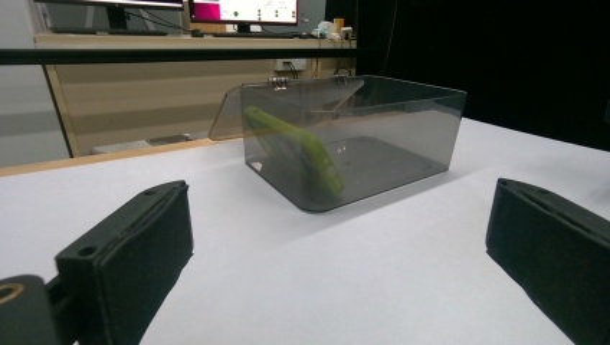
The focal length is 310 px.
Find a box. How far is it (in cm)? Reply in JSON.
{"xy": [350, 135], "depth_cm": 27.8}
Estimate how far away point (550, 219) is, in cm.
7.3
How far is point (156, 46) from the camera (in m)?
1.247
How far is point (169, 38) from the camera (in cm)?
129.8
